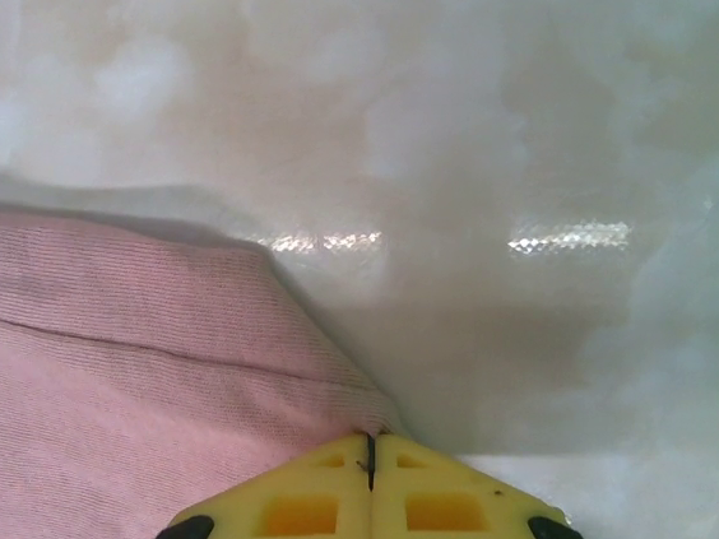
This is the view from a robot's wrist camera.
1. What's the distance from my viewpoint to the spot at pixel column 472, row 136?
0.084 metres
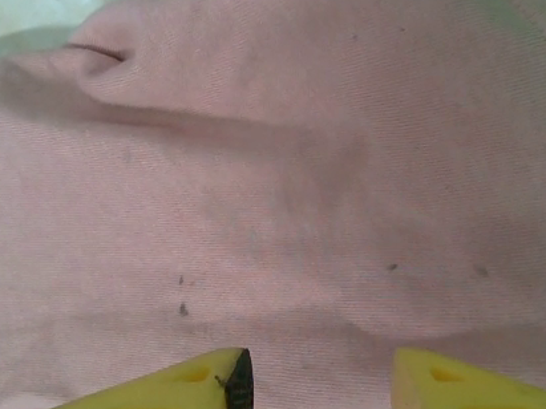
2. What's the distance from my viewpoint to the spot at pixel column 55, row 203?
0.162 metres
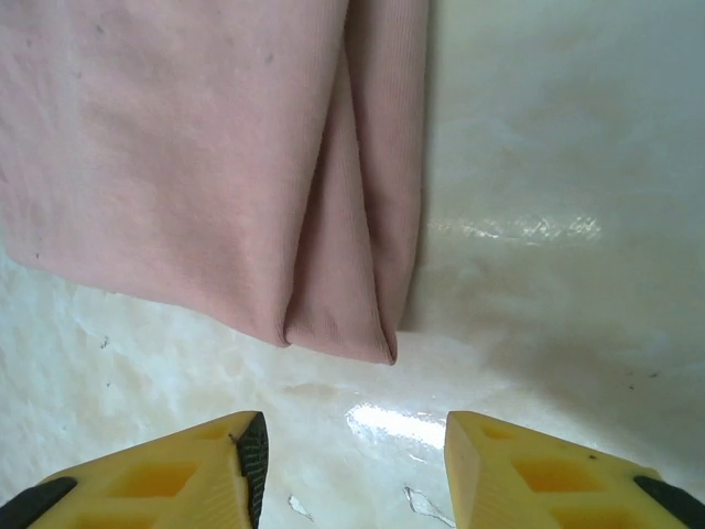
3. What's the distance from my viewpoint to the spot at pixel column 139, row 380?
0.198 metres
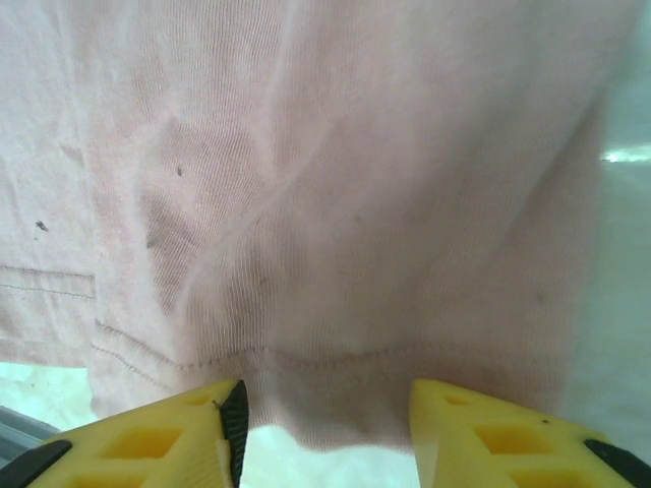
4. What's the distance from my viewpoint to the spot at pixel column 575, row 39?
0.075 metres
